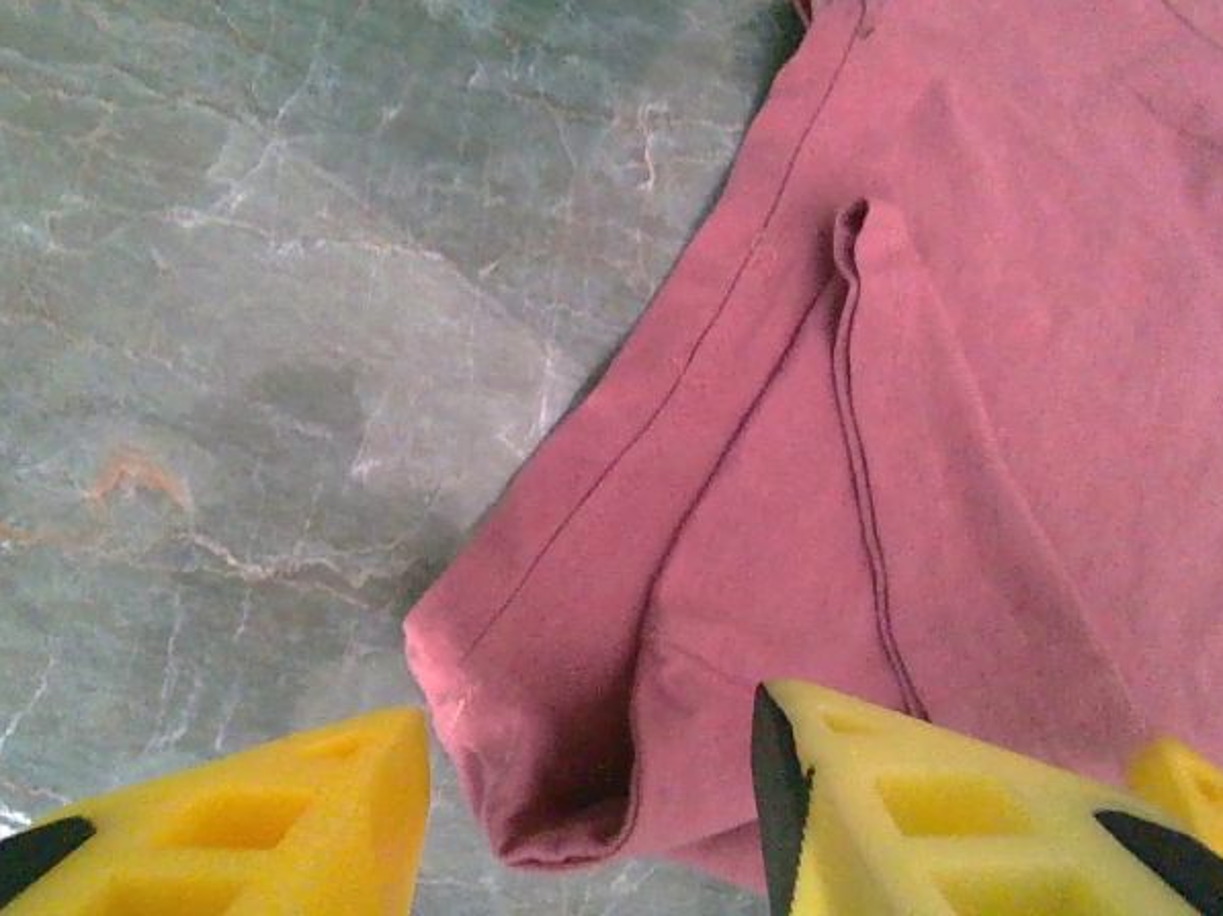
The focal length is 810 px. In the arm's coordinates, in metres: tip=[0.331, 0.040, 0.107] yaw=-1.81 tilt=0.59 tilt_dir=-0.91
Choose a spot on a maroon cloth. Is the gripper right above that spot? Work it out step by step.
Maroon cloth: pixel (904, 453)
Where the gripper would land: (432, 585)
Error right in the picture: about 0.135 m
Error up in the picture: about 0.026 m
Picture right, in the arm's axes = (cos(yaw), sin(yaw)) = (cos(-1.81), sin(-1.81)) = (-0.237, -0.972)
Picture up, in the arm's axes = (-sin(yaw), cos(yaw)) = (0.972, -0.237)
Move = error right * picture right + error up * picture up = 0.135 * (-0.237, -0.972) + 0.026 * (0.972, -0.237) = (-0.007, -0.137) m
Goal = tip + move = (0.331, 0.040) + (-0.007, -0.137) = (0.324, -0.097) m
Length of the move = sqrt((-0.007)^2 + (-0.137)^2) = 0.137 m
Lined up (within 0.02 m)? 0.137 >= 0.02, so no
